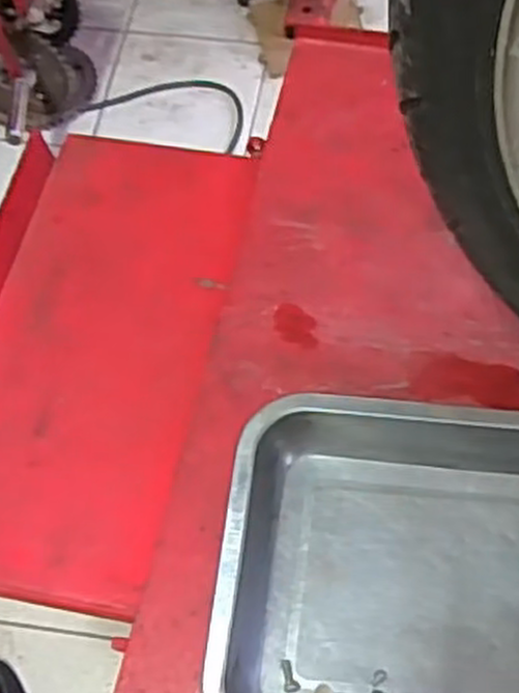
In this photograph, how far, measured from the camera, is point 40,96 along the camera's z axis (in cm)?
112.1

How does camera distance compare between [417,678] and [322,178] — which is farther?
[322,178]

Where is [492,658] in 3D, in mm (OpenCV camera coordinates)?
(138, 184, 455)

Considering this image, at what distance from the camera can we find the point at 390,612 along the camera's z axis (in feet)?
1.56

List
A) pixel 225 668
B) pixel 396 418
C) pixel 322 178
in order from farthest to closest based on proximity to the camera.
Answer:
1. pixel 322 178
2. pixel 396 418
3. pixel 225 668

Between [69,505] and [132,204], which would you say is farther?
[132,204]

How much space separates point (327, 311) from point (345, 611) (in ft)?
0.70

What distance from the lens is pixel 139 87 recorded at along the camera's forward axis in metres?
1.18

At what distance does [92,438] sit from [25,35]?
64.5 centimetres

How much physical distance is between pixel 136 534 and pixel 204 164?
29.5 centimetres

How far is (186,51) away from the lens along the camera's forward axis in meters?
1.18

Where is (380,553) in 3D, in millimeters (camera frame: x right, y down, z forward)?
(76, 129, 497)

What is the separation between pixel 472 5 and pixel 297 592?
324 millimetres

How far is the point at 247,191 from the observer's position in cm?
64.9

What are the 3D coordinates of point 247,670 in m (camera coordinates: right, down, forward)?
(-0.008, 0.185, 0.452)

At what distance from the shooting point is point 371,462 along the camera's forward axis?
52.3 cm

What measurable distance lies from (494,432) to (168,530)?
0.708ft

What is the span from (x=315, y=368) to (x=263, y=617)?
173mm

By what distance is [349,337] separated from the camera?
1.880 feet

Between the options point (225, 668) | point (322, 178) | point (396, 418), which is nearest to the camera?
point (225, 668)

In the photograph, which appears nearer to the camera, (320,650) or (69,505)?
(320,650)

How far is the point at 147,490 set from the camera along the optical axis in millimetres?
534

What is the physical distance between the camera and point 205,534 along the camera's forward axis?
51.3 cm
